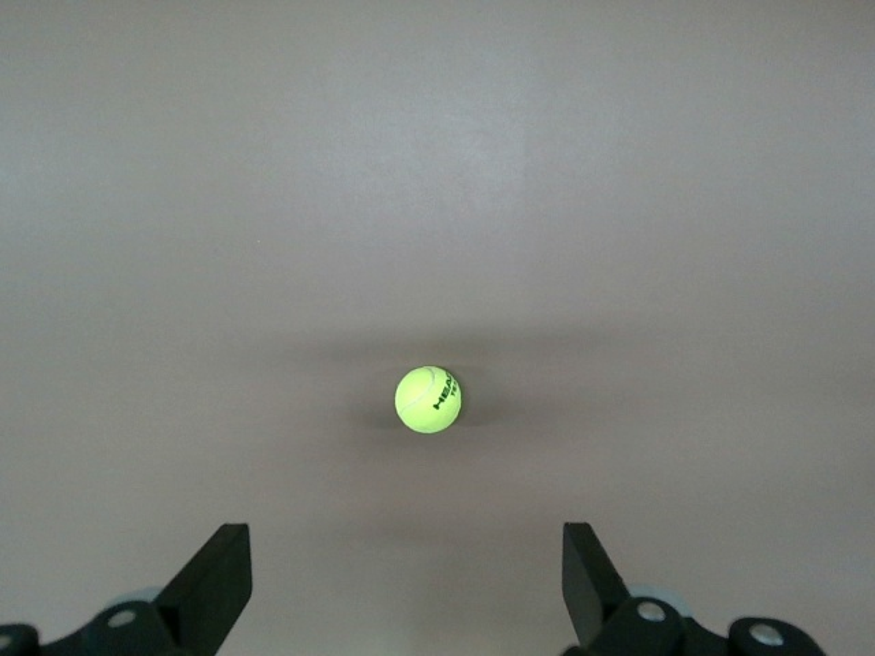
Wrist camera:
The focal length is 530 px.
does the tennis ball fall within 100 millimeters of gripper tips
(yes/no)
no
